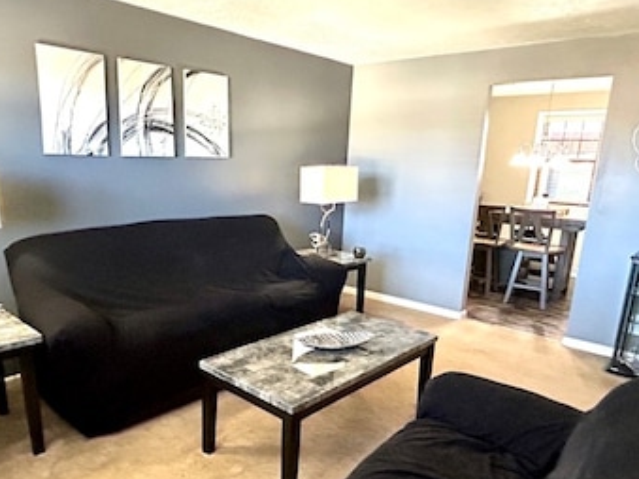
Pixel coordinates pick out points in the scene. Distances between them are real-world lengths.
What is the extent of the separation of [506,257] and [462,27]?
2735mm

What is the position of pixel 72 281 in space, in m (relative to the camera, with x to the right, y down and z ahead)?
(-1.41, 0.25, 2.63)

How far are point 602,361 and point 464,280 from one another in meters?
1.24

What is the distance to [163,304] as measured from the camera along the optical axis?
9.51ft

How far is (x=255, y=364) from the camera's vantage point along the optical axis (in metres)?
2.06

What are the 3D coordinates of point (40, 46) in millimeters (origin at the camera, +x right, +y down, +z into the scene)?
(-1579, -1072, 2704)

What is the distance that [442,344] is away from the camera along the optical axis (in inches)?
150

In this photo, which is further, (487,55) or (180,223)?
(487,55)

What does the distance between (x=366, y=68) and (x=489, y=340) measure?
110 inches

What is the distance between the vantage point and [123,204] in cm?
323

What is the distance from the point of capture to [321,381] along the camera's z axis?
193 centimetres

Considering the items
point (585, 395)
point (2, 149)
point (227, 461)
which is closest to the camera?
point (227, 461)

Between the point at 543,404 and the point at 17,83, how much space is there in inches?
117

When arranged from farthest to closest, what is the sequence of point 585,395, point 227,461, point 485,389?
point 585,395
point 227,461
point 485,389

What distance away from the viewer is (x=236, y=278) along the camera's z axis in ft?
11.6

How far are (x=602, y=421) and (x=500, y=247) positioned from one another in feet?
13.8

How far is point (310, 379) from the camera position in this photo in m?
1.94

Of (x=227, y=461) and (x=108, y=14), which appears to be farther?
(x=108, y=14)

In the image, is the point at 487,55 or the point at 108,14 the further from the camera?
the point at 487,55

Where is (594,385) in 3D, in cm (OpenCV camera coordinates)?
(175, 96, 323)

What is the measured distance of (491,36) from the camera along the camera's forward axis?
151 inches

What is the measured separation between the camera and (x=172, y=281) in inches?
125

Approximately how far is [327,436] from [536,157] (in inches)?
208
